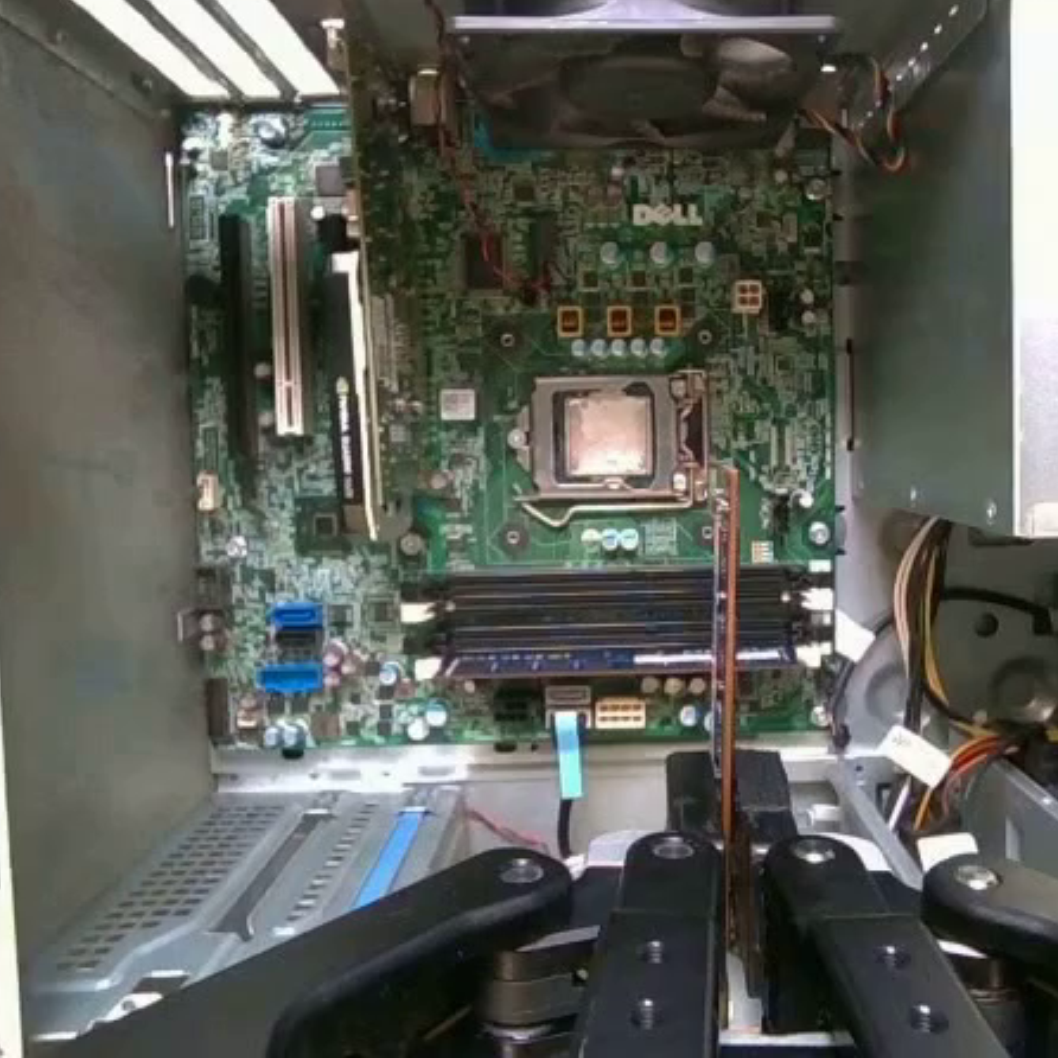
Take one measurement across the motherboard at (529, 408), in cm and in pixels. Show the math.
Real span ≈ 24.4 cm
Edges: (192, 411), (830, 407)
Apparent span = sqrt((830 - 192)^2 + (411 - 407)^2) = 638 px
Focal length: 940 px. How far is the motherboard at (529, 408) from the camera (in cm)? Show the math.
Depth = focal length * real span / apparent span = 940 * 24.4 / 638 = 35.9 cm
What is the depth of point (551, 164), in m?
0.355
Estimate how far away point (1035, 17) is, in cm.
21.6
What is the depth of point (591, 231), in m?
0.357
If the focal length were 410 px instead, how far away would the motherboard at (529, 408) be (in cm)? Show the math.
Depth = focal length * real span / apparent span = 410 * 24.4 / 638 = 15.7 cm
